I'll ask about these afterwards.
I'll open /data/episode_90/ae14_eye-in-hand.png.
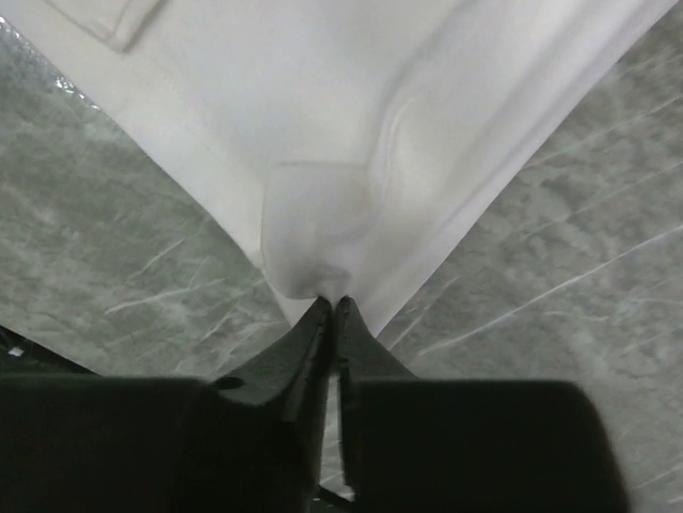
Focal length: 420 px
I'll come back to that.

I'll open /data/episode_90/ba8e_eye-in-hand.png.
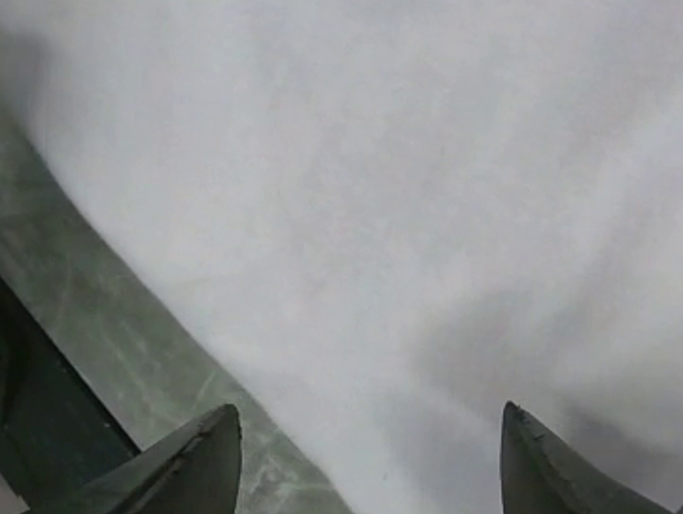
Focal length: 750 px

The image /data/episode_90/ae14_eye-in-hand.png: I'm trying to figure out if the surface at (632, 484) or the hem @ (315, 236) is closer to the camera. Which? the hem @ (315, 236)
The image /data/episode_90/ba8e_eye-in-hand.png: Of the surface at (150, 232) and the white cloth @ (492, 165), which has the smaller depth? the white cloth @ (492, 165)
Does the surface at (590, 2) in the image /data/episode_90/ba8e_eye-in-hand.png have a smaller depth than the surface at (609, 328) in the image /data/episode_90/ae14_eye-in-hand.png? yes
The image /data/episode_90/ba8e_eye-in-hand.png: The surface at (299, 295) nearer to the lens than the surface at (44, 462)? yes
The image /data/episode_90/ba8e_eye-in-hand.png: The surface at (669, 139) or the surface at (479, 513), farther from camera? the surface at (479, 513)
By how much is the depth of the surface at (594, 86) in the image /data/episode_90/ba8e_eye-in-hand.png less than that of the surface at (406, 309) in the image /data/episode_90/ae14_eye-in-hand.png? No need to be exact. 7 centimetres
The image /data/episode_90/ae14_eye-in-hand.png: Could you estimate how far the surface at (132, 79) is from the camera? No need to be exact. 15 centimetres
